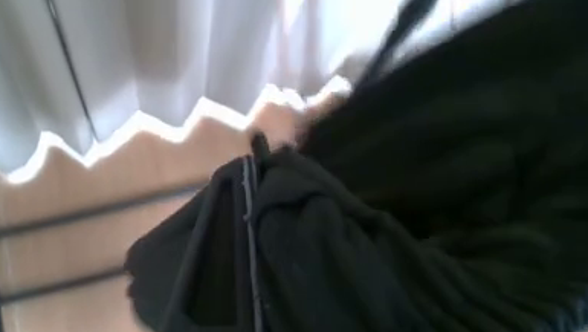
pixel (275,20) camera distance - 107 cm
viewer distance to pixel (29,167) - 123 cm
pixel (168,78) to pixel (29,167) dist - 47 cm
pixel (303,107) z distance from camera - 149 cm
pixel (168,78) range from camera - 109 cm
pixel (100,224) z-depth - 122 cm
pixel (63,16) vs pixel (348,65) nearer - pixel (63,16)
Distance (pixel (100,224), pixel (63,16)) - 61 cm
